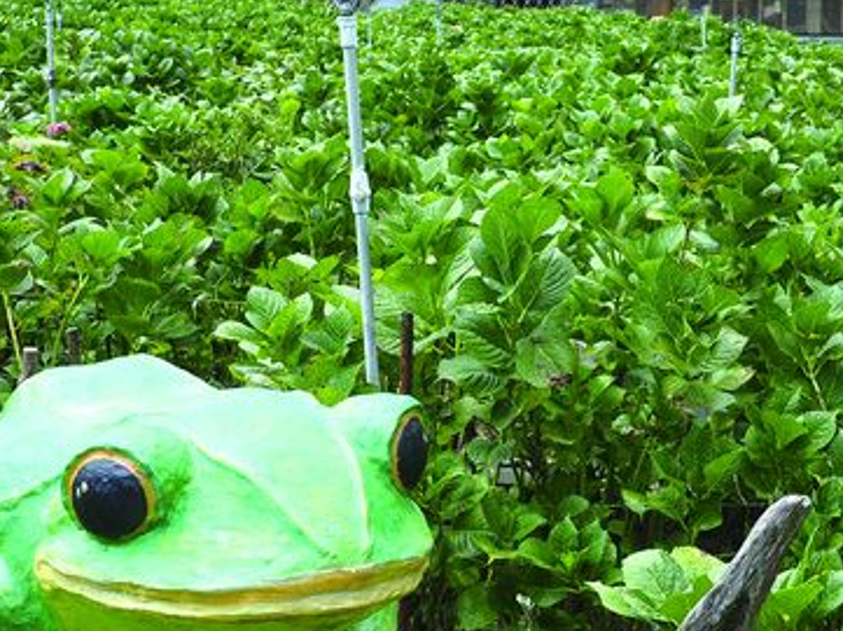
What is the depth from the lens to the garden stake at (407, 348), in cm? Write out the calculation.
Opposite edges: (408, 311), (405, 394)
True size across the view ~ 16.1 cm
Apparent size = sqrt((408 - 405)**2 + (394 - 311)**2) = 83 px
Focal length ~ 1570 px
Depth = focal length * true size / apparent size = 1570 * 16.1 / 83 = 304.5 cm
